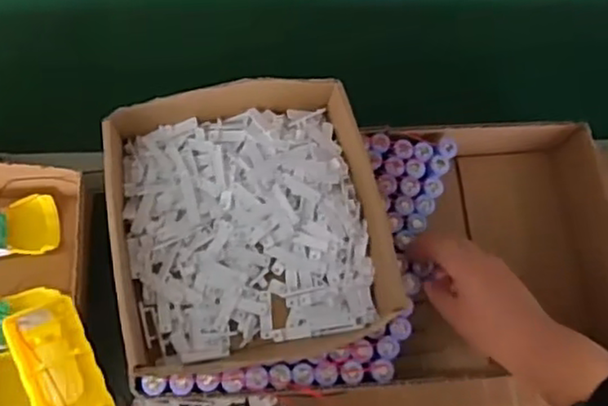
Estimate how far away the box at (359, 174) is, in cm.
50.9
